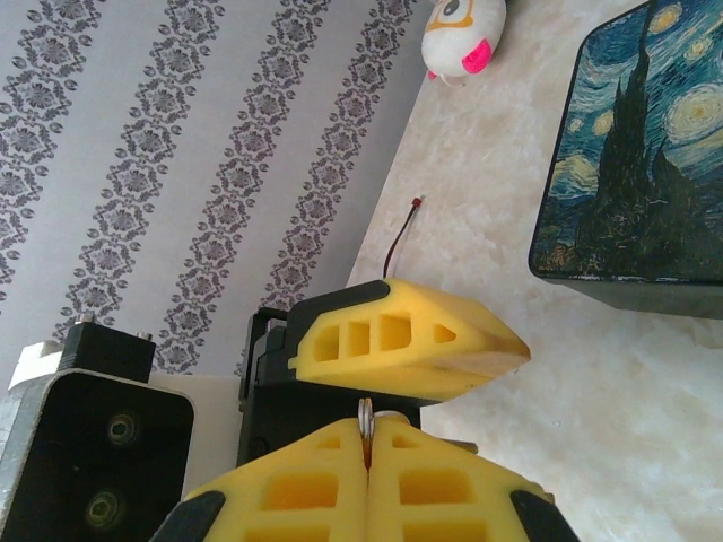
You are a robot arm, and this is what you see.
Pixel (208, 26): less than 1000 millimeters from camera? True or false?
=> True
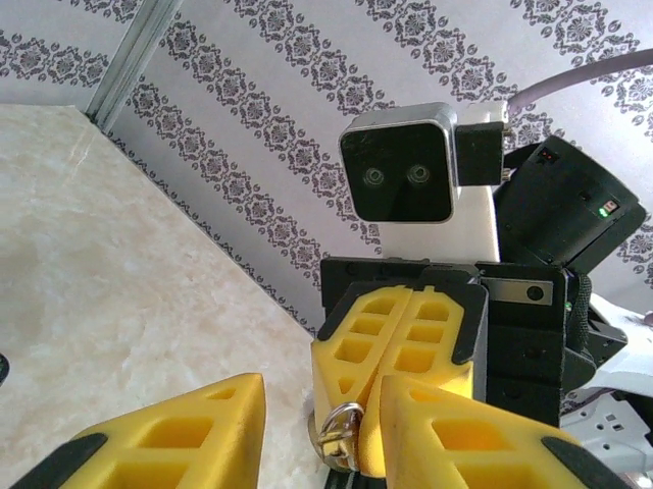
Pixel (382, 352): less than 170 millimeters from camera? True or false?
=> True
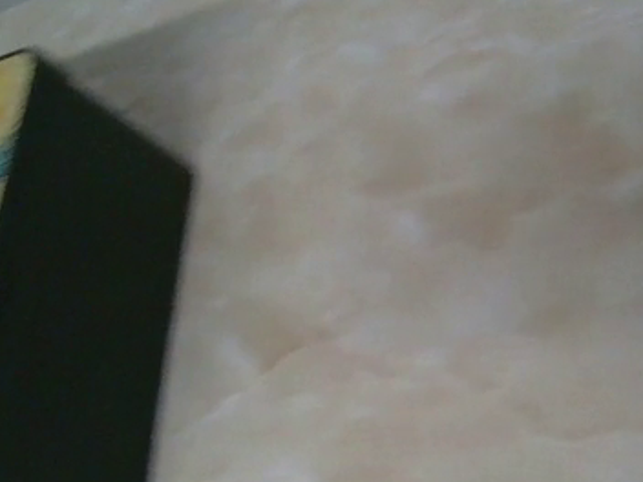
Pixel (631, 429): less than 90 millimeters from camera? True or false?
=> False
